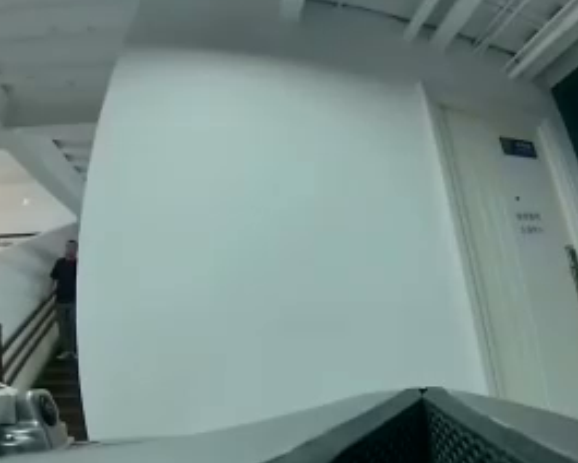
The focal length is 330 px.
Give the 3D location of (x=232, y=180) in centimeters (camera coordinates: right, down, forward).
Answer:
(-20.8, -18.3, 125.4)

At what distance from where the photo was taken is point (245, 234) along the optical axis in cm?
120.3

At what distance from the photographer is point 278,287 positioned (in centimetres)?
116.0

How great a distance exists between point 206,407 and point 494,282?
125.8 centimetres

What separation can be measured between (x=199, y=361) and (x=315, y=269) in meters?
0.486

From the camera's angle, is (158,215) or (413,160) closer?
(158,215)

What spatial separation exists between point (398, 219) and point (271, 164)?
542 millimetres

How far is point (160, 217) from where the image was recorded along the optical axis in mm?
1190

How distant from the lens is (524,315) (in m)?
1.244

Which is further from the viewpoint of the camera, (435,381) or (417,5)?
(417,5)

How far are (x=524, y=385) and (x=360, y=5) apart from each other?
2.154 metres

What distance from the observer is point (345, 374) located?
1.087 m

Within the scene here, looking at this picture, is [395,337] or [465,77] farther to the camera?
[465,77]

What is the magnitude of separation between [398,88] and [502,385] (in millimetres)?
1505

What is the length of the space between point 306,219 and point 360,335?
0.464 metres

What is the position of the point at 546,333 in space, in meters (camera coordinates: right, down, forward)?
(1.208, 0.522, 1.225)

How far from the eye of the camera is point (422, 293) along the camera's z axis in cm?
120.1

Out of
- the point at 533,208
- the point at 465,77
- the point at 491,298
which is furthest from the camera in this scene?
the point at 465,77

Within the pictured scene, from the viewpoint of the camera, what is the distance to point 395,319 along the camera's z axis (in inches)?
45.73

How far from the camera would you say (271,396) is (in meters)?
1.051

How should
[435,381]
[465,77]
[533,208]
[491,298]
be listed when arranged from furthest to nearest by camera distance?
[465,77], [533,208], [491,298], [435,381]

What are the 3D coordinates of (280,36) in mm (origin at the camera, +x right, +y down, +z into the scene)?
(-92, -912, 1492)

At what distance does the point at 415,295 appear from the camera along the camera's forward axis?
1.197 meters
